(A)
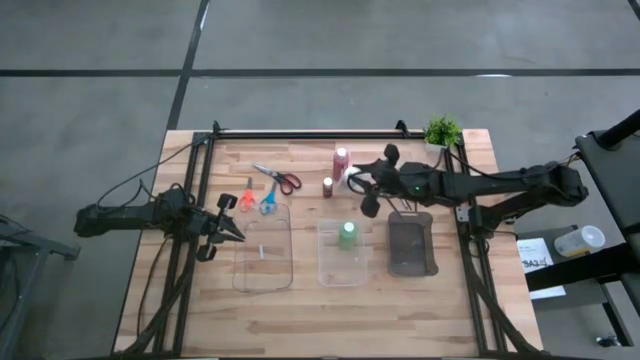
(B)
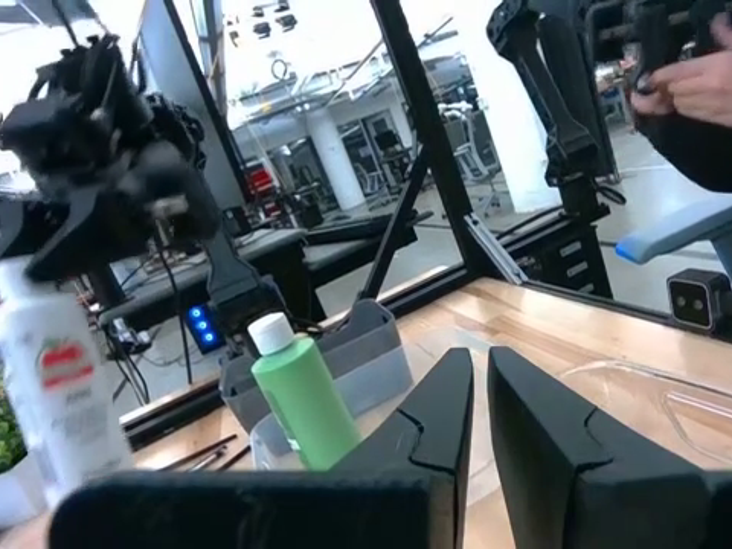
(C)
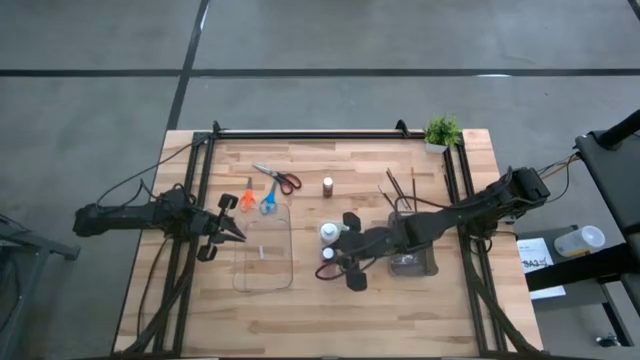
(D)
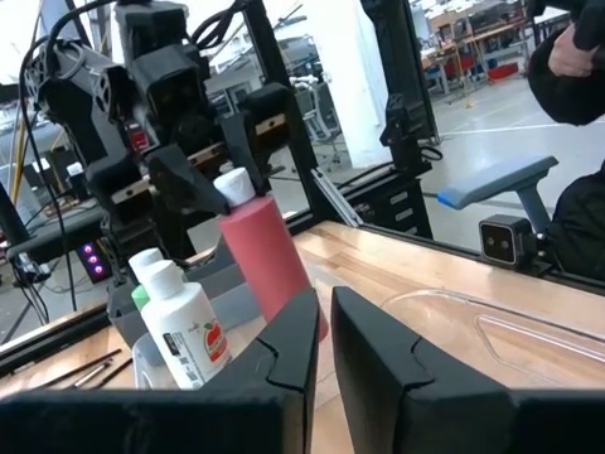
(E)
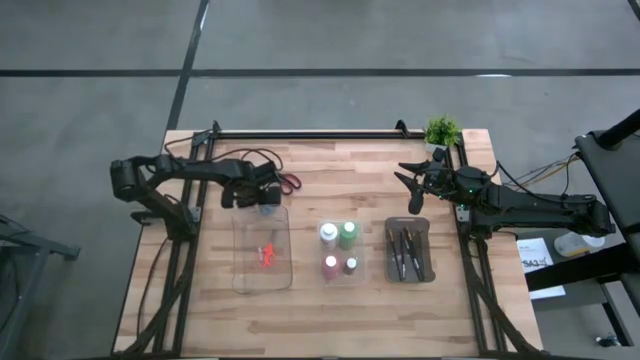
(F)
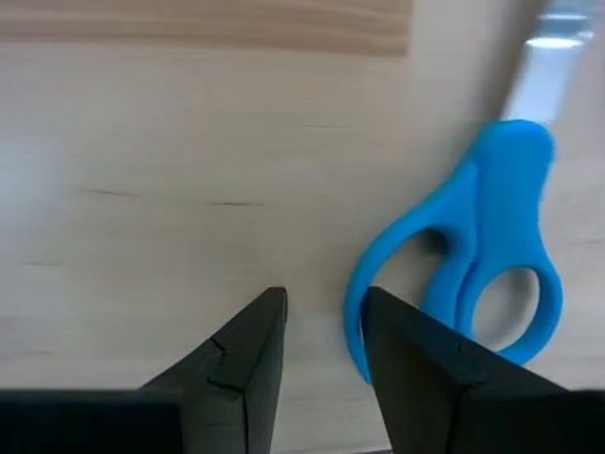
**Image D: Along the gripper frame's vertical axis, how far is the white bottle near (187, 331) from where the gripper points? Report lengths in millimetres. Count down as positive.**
132

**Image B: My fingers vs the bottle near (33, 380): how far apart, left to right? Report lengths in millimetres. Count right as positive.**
-259

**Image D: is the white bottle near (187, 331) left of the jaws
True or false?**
true

